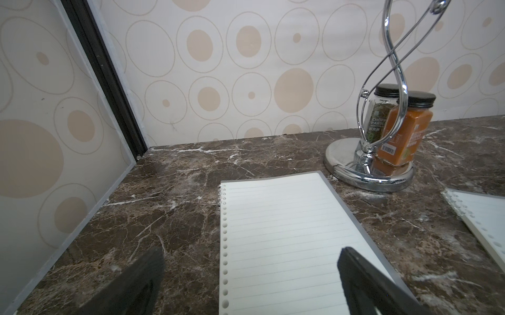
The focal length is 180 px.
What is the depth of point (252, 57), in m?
0.422
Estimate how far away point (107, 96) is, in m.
0.411
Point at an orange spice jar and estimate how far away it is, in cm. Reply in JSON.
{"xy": [395, 152], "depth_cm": 29.1}
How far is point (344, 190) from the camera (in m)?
0.295
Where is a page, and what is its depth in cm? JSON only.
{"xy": [288, 227], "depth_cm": 24.0}
